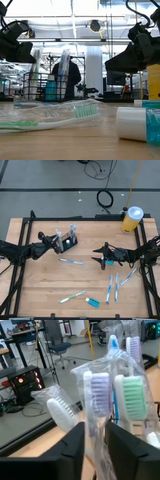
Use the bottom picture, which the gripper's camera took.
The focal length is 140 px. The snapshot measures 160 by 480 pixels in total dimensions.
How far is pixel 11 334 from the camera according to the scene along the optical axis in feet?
8.627

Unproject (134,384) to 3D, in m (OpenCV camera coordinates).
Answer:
(0.037, -0.010, 0.097)

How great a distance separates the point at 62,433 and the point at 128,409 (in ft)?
0.835

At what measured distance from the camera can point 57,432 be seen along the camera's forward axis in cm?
34.0

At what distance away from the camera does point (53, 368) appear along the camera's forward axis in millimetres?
3446

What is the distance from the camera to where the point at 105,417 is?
0.097 metres

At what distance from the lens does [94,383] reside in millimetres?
94

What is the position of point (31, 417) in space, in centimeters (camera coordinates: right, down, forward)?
(-66.9, 23.7, 198.1)

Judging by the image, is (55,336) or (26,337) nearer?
(26,337)

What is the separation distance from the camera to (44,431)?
1.126ft

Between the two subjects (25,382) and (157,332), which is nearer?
(25,382)

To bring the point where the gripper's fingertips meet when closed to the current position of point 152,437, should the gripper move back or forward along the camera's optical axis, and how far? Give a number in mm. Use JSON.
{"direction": "forward", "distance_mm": 39}

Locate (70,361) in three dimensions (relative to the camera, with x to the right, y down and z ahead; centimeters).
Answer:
(-26.2, -105.1, 396.3)

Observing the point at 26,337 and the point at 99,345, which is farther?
the point at 99,345

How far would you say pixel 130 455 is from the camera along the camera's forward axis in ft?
0.208

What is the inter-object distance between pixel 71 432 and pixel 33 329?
3.145 meters

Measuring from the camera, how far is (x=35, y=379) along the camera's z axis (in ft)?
7.770

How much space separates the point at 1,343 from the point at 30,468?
3.032 meters

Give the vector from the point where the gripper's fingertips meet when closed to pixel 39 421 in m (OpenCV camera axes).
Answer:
(-0.530, 0.254, 1.749)

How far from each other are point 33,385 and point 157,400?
2218 millimetres

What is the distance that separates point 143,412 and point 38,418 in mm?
1938

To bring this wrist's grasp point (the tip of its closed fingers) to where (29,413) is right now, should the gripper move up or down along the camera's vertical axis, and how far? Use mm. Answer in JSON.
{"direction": "down", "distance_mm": 181}

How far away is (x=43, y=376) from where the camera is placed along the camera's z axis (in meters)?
3.238

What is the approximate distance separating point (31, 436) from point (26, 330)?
2873mm

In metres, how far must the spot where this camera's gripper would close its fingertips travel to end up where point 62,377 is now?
3.050

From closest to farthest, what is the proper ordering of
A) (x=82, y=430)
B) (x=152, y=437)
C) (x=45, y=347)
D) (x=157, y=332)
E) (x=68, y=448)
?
1. (x=68, y=448)
2. (x=82, y=430)
3. (x=152, y=437)
4. (x=45, y=347)
5. (x=157, y=332)

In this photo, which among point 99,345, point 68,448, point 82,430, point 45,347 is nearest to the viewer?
point 68,448
